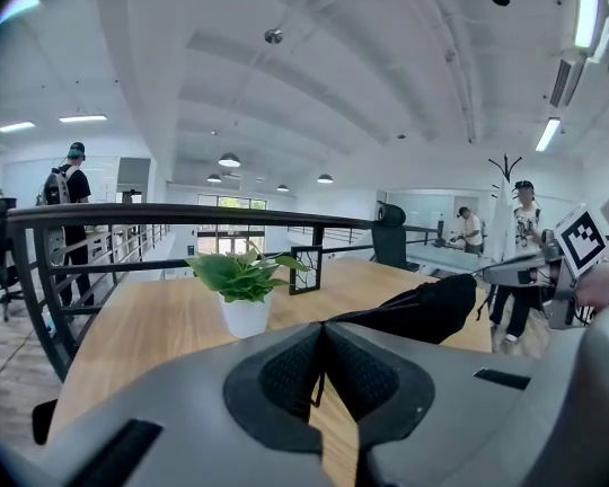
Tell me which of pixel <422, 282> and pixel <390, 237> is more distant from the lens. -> Pixel <390, 237> is the more distant one.
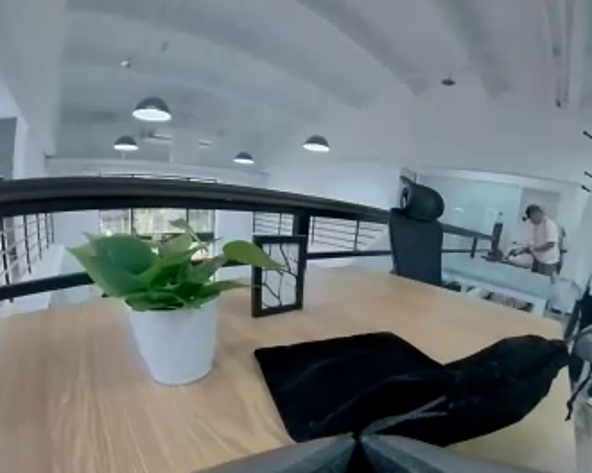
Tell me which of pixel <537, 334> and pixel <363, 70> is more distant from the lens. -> Pixel <363, 70> is the more distant one.
